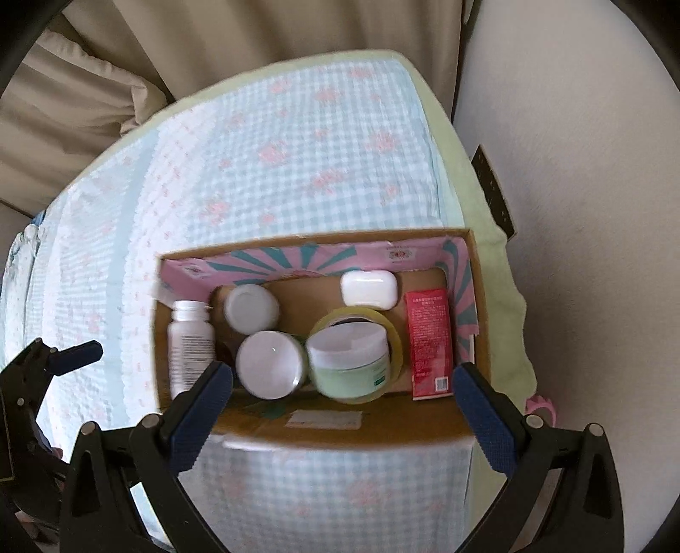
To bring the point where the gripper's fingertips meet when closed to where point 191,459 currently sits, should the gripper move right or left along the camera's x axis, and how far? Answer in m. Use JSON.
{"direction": "left", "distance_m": 0.049}

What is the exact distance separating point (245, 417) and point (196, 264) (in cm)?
16.1

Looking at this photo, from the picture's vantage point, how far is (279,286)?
0.299 metres

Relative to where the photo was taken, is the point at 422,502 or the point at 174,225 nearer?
the point at 422,502

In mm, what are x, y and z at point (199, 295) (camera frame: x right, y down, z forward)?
(-172, 8, 287)

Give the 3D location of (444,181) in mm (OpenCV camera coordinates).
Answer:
(132, -137, 296)

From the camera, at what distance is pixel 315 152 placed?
339 mm

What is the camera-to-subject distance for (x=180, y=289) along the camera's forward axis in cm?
25.8

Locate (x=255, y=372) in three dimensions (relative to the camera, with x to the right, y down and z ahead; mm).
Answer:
(-80, 79, 230)

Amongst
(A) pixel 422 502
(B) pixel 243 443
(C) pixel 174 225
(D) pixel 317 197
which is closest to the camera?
(B) pixel 243 443

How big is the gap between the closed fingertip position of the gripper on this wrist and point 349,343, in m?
0.070

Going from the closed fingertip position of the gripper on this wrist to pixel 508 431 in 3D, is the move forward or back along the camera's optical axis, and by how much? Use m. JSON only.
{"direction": "back", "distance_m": 0.071}

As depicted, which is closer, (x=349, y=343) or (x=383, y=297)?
(x=349, y=343)

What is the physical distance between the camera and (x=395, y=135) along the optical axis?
1.067 feet

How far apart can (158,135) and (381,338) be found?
2.163ft

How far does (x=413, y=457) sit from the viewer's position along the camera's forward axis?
23.4cm

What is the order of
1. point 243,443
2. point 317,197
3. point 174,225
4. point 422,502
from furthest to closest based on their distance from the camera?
point 174,225 > point 317,197 > point 422,502 > point 243,443

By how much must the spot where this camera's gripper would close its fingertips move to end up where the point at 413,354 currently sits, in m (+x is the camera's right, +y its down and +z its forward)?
(0.065, 0.023, 0.097)

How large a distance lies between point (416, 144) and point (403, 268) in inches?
7.57

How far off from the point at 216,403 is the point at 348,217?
0.262m

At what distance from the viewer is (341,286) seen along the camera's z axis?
10.59 inches

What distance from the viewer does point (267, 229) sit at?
0.322 metres

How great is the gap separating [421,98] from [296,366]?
44.4 centimetres

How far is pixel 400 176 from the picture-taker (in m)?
0.307

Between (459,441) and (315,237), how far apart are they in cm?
19.2

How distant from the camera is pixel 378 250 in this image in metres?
0.219

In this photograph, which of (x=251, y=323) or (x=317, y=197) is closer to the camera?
(x=251, y=323)
